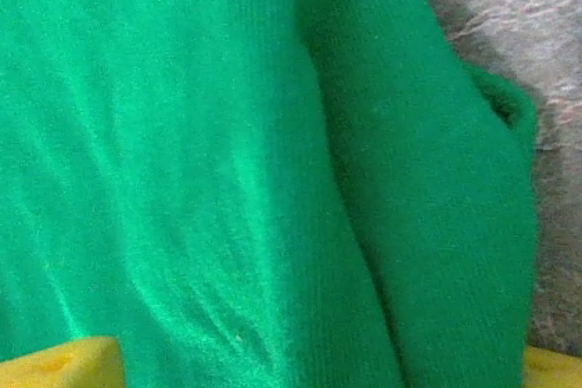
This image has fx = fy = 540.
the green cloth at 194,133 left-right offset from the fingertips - Left: 2 cm
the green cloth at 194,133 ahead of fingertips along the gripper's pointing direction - 3 cm
